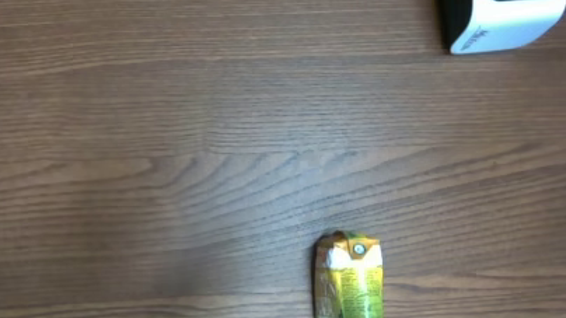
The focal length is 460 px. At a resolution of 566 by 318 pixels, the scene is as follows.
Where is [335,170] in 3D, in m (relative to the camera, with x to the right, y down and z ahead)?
(0.048, 0.011, 0.424)

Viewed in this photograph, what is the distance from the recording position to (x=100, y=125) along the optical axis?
1.301 feet

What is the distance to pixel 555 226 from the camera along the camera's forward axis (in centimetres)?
44.9

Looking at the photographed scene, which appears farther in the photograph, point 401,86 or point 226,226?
point 401,86

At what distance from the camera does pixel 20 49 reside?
396mm

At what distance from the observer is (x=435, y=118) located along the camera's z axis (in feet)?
1.47

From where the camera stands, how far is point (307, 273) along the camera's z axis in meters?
0.40

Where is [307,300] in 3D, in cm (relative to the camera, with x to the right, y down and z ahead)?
(2.2, 12.6, 40.1)

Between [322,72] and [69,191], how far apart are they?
0.832 feet

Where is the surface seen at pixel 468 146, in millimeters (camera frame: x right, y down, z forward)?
(177, -11, 448)

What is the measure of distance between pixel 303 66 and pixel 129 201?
0.20 meters

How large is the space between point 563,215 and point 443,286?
0.466 feet

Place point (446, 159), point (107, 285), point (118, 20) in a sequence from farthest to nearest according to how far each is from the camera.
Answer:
point (446, 159), point (118, 20), point (107, 285)

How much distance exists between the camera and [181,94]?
413mm

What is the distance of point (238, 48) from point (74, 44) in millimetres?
148

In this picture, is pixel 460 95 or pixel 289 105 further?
pixel 460 95

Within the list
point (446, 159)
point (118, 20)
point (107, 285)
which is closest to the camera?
point (107, 285)

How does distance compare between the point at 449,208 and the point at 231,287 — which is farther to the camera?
the point at 449,208

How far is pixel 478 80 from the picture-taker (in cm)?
46.1

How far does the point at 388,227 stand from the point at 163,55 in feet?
0.85

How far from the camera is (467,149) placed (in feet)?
1.47

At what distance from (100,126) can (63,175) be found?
0.175ft

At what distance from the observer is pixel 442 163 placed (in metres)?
0.44
